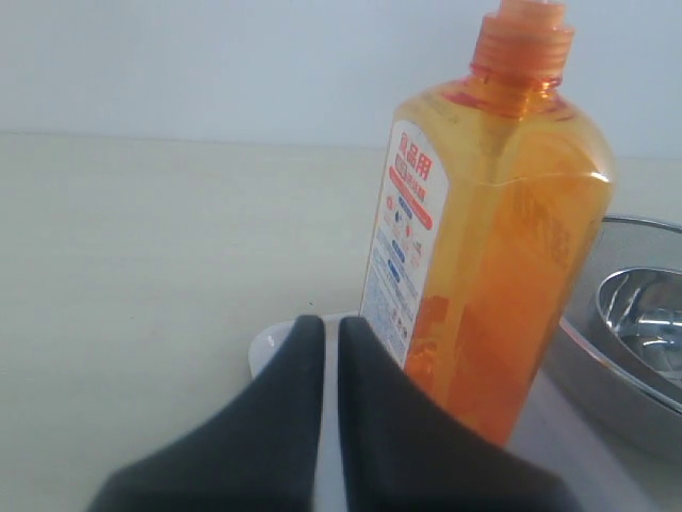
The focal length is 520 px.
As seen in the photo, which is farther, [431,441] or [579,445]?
[579,445]

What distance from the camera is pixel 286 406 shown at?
0.076 m

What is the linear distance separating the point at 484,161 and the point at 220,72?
509 millimetres

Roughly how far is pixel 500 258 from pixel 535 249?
0.016 metres

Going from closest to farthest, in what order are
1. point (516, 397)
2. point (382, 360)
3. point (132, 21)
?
point (382, 360) < point (516, 397) < point (132, 21)

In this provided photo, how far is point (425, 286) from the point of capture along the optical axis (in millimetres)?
240

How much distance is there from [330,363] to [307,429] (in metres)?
0.041

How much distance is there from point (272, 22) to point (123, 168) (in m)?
0.241

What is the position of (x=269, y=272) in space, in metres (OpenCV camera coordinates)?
(-0.061, 0.035, 0.460)

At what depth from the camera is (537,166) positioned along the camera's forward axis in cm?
21.1

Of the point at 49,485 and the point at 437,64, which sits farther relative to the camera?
the point at 437,64

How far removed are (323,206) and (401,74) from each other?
0.217m

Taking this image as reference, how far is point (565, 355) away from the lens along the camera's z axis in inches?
12.76

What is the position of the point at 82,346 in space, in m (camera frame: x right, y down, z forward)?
(-0.179, 0.079, 0.370)

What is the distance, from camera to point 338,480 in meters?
0.300

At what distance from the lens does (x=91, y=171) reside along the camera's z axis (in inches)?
23.43

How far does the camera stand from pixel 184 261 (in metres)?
0.463

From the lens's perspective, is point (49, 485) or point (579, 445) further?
point (579, 445)

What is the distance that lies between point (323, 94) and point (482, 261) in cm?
48.5

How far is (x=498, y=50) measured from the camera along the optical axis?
0.216 metres

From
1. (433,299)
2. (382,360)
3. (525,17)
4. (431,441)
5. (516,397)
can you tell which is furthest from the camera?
(516,397)

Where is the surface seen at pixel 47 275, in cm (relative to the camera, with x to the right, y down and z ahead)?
(-23.7, 3.5, 43.2)

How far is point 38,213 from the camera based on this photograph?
1.675 feet
